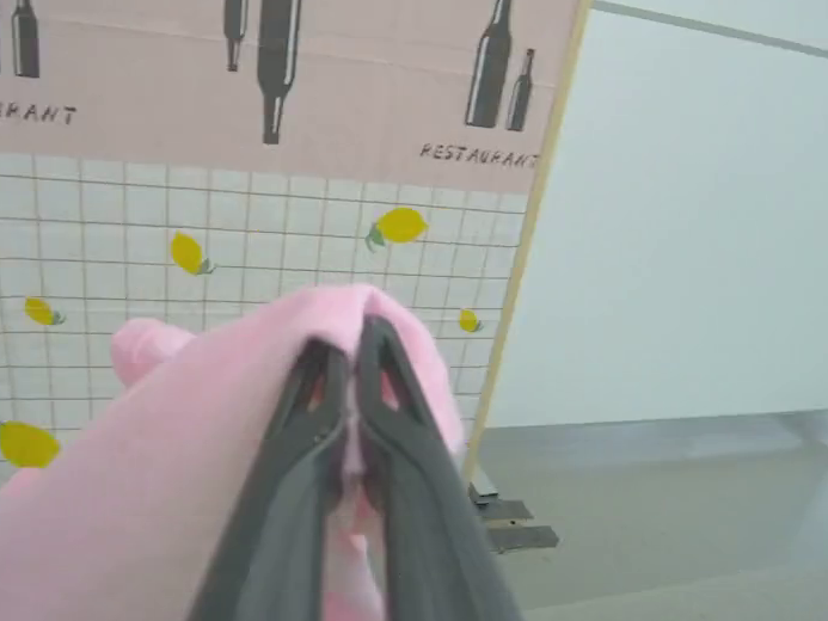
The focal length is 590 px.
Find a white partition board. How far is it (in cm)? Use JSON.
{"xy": [758, 161], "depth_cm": 108.7}
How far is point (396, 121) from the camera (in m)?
0.74
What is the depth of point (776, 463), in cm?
130.5
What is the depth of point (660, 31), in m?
0.94
